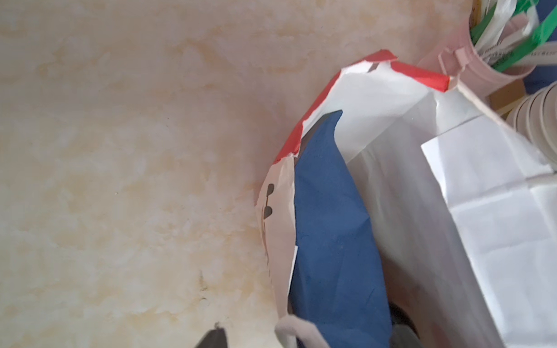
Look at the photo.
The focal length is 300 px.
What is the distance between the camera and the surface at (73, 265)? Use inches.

13.2in or so.

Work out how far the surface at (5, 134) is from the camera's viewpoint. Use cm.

35.1cm from the camera.

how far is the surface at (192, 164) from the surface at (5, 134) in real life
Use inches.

approx 7.5in

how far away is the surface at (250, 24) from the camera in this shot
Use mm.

413mm.

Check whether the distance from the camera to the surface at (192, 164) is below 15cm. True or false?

false

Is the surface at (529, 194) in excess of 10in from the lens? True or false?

false

